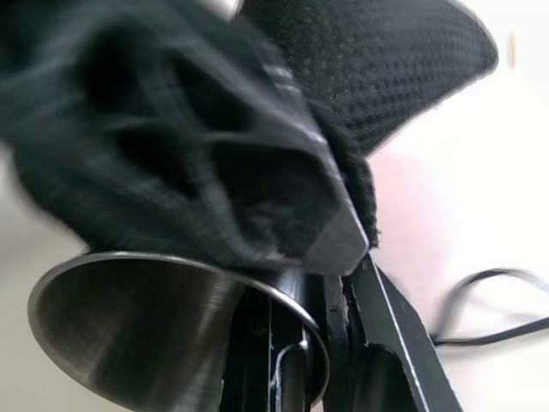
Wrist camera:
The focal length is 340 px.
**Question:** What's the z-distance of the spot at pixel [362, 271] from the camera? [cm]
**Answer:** Approximately 6.7 centimeters.

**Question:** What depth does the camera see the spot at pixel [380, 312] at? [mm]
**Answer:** It's about 62 millimeters away.

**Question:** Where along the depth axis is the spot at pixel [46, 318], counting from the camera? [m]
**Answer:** That's 0.066 meters.

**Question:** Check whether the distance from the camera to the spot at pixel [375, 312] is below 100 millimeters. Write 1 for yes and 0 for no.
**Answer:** 1

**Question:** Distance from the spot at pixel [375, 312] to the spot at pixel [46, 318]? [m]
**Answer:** I get 0.064 meters.

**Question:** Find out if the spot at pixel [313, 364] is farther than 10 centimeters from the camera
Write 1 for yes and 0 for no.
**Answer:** 0

